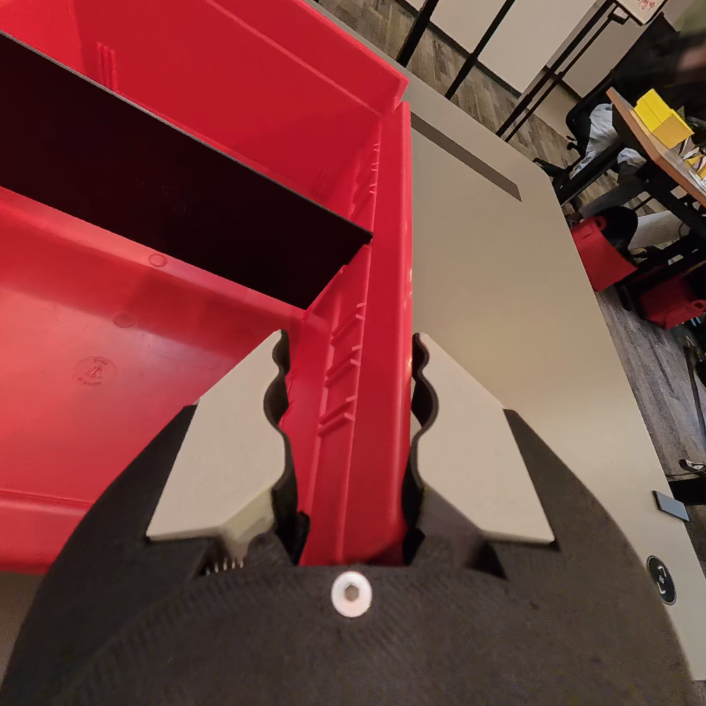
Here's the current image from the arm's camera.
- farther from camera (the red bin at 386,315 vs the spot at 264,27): The spot at 264,27.
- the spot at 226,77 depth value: 22.5 centimeters.
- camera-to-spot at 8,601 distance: 11.0 centimeters.
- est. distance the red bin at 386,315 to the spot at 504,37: 495.8 centimeters.
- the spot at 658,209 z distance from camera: 359.7 centimeters.
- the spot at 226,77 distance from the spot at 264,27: 3.7 centimeters.
